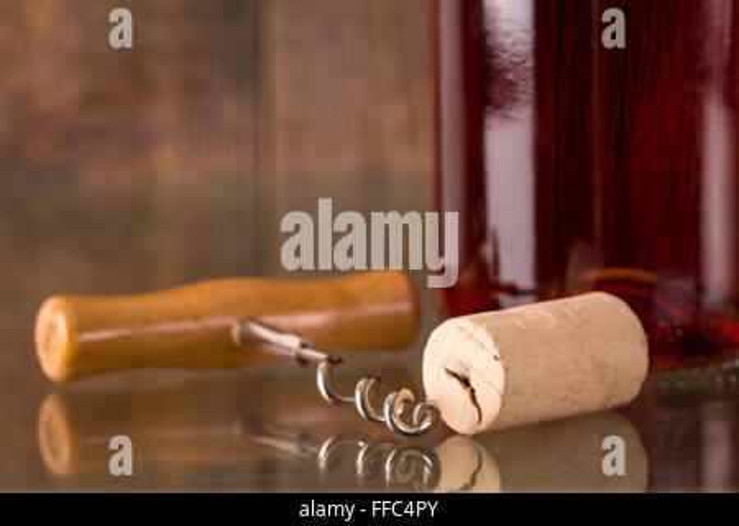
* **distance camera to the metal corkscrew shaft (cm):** 41
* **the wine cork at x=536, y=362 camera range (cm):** 38
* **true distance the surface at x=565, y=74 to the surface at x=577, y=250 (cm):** 4
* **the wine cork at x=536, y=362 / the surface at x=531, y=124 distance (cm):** 7
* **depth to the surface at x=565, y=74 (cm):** 43
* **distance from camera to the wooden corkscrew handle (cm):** 44
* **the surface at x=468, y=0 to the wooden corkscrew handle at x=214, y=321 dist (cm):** 9
